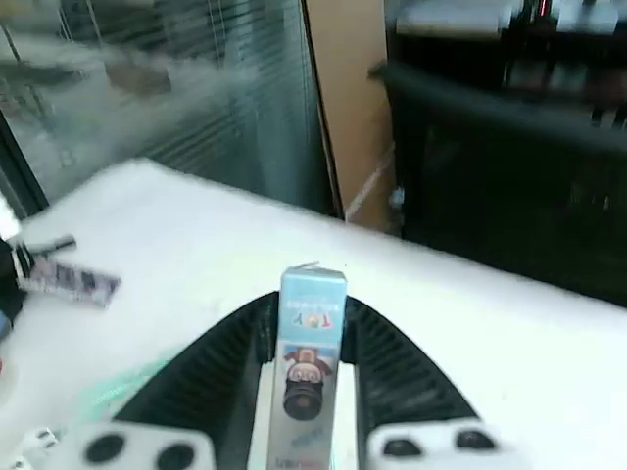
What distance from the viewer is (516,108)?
463 mm

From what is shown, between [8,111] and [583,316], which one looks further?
[8,111]

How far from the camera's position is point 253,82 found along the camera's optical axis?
1.027 metres

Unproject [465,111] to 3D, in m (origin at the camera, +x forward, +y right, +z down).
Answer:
(0.490, 0.157, -0.137)

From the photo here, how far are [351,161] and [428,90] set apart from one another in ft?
2.492

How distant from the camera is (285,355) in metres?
0.129

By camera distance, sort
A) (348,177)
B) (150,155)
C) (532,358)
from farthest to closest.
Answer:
1. (348,177)
2. (150,155)
3. (532,358)

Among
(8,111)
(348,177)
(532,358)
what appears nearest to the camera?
(532,358)

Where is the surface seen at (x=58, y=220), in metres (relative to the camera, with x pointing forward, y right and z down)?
(0.657, -0.393, -0.022)

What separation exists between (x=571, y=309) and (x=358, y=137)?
0.902 meters

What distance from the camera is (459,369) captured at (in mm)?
430

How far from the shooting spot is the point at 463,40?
52.93 inches

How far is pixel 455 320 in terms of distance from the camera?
0.475 meters

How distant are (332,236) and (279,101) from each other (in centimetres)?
64.2

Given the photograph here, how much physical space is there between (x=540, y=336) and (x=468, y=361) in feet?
0.274

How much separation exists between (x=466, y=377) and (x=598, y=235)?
0.305 meters

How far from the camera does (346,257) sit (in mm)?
561

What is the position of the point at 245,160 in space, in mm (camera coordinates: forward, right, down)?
(1069, -190, -183)

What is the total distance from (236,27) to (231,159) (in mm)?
279

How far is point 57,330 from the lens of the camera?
0.498 meters

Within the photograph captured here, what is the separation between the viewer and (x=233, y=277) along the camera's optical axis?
0.546 meters

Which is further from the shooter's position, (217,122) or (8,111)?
(217,122)

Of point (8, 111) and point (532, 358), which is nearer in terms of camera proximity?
point (532, 358)
